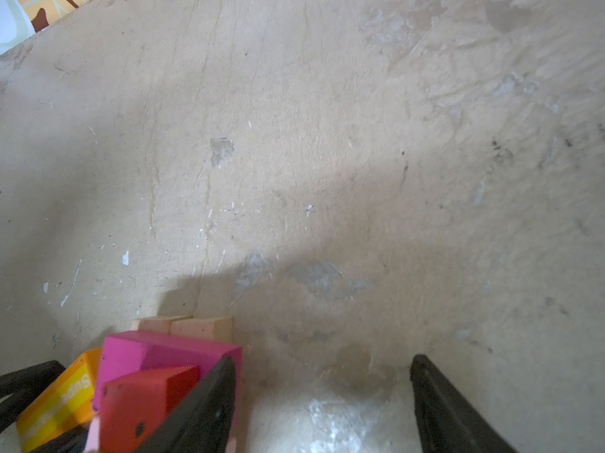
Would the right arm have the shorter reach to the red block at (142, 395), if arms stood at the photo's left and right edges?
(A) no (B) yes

A

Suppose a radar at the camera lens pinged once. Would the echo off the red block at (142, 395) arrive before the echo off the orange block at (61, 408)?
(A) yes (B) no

A

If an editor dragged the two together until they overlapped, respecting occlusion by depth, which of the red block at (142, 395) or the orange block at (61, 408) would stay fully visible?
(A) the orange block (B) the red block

B

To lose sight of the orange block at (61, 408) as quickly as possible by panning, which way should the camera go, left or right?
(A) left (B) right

B

